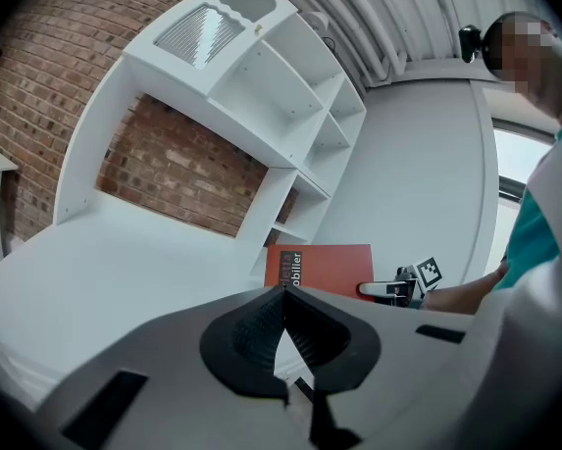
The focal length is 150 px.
Operator: Nearer to camera: point (170, 98), or point (242, 262)?
[a] point (242, 262)
[b] point (170, 98)
Robot: b
Operator: Nearer to camera: point (264, 113), or point (370, 148)?
[a] point (264, 113)
[b] point (370, 148)
Robot: a
Operator: Work out how far point (357, 194) is from the camera's viewpoint.
[a] 1560 millimeters
[b] 986 millimeters
Robot: b
